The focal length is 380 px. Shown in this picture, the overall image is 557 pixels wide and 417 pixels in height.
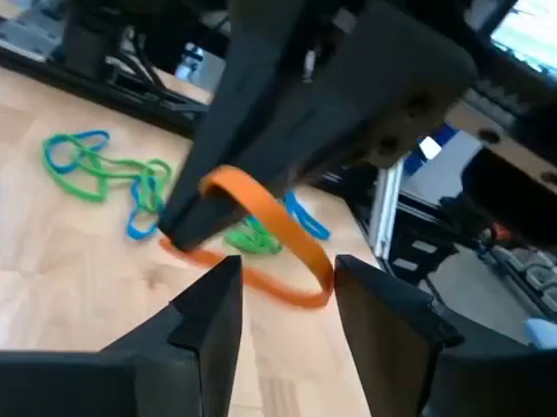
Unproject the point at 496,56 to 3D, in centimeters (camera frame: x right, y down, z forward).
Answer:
(5.5, -3.9, 9.8)

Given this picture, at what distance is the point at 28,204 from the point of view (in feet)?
0.79

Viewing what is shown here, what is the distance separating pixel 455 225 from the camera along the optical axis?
2.053ft

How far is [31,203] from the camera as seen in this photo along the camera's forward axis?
24.2 cm

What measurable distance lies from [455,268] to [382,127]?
9.976 ft

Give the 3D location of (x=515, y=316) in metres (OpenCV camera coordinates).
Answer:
(1.647, 0.757, 2.708)

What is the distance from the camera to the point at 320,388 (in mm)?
255

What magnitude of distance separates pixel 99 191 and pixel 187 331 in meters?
0.26

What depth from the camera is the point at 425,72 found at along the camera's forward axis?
0.289ft

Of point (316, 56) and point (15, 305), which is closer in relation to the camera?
point (316, 56)

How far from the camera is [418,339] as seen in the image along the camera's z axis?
64mm

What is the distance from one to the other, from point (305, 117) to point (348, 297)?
46mm

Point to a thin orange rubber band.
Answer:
[299,244]

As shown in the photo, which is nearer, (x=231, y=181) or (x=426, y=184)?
(x=231, y=181)

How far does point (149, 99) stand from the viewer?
1.343 ft

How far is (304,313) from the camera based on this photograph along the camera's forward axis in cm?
30.4

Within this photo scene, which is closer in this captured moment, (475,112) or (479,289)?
(475,112)

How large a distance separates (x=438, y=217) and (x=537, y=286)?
289.2 cm
